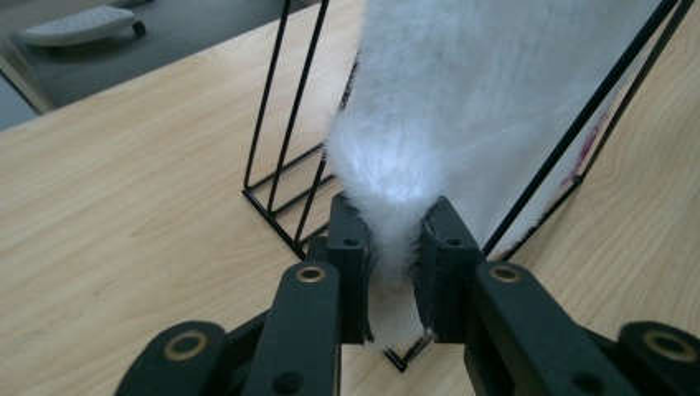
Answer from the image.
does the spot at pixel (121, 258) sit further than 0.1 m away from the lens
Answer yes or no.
Yes.
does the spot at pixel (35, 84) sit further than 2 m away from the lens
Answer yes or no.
No.
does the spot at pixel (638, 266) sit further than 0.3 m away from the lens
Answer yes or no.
No.
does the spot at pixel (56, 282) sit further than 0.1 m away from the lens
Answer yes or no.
Yes.
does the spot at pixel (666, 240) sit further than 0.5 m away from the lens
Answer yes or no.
No.
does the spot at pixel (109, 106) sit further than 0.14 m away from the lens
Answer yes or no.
Yes.
